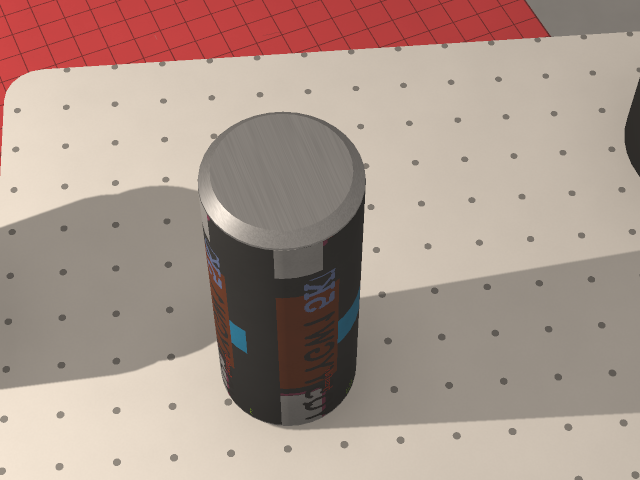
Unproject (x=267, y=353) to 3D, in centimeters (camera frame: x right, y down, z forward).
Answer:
(-1.8, 3.9, 47.7)

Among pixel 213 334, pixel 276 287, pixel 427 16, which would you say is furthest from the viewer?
pixel 427 16

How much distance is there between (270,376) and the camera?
1.613 ft

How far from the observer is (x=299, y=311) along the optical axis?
17.81 inches

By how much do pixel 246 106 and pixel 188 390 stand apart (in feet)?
0.467

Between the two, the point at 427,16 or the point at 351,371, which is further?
the point at 427,16

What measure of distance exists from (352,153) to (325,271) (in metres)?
0.038

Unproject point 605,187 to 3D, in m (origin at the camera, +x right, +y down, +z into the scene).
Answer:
(0.123, -0.023, 0.591)

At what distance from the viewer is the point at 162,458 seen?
522 mm

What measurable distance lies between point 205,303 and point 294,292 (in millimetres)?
124

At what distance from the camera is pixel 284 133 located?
43.8 centimetres

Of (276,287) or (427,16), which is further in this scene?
(427,16)

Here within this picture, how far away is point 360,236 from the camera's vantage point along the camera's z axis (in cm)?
44.7

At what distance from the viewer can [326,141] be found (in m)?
0.436

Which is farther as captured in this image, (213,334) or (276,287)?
(213,334)

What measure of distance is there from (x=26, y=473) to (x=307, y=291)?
14.9cm

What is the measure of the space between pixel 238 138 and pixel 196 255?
0.467ft

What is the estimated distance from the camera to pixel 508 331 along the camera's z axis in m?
0.552

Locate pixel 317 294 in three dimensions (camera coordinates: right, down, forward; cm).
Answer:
(-0.1, 1.8, 44.7)

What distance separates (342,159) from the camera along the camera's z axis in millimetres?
433

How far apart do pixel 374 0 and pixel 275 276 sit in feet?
0.834

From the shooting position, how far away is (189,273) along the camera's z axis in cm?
56.7

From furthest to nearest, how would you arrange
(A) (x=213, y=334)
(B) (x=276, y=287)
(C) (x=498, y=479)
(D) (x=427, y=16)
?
1. (D) (x=427, y=16)
2. (A) (x=213, y=334)
3. (C) (x=498, y=479)
4. (B) (x=276, y=287)
